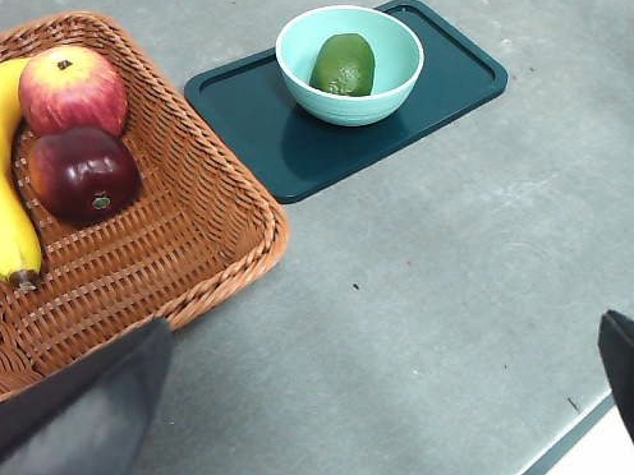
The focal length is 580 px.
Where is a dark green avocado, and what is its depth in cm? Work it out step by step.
Position in the image: (343, 63)
Endpoints: (315, 59), (374, 68)
Size in pixels = √((374 - 315)² + (68 - 59)²) = 60 px
True size ≈ 4.9 cm
Depth = focal length · true size / size in pixels = 580 · 4.9 / 60 = 47.4 cm
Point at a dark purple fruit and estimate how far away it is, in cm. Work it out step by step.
Position in the image: (86, 173)
Endpoints: (69, 129), (99, 221)
Size in pixels = √((99 - 69)² + (221 - 129)²) = 97 px
True size ≈ 6.3 cm
Depth = focal length · true size / size in pixels = 580 · 6.3 / 97 = 37.7 cm
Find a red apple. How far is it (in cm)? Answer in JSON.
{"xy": [73, 90], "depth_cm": 39.5}
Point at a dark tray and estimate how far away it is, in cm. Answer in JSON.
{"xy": [462, 75], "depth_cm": 54.5}
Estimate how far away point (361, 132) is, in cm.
48.9
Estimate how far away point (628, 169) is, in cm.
49.4
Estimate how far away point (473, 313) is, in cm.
39.6
